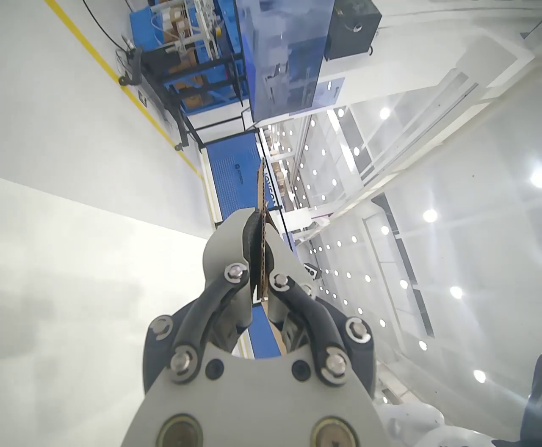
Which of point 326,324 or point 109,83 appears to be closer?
point 326,324

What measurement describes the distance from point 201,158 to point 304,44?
2498 millimetres

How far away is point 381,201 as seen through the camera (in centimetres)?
530.8

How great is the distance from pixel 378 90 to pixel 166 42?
3235 millimetres

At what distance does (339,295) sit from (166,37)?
7780mm

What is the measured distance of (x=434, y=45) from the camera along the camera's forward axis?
2918 mm

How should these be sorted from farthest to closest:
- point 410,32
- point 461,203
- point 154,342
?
1. point 461,203
2. point 410,32
3. point 154,342

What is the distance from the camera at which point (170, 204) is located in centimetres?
196.8

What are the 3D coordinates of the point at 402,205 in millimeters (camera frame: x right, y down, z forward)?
(3365, -502, 4639)

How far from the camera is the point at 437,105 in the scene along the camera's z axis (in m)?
3.456

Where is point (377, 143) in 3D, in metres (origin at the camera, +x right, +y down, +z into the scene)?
(2.884, -2.027, 4.797)

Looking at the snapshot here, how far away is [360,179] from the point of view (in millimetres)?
5497

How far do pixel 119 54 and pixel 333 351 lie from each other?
2.519 metres

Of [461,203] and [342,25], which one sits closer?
[342,25]

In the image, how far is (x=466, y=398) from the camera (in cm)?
313.3

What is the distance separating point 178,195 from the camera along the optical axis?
223.9 cm

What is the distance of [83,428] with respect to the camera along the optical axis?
0.602ft
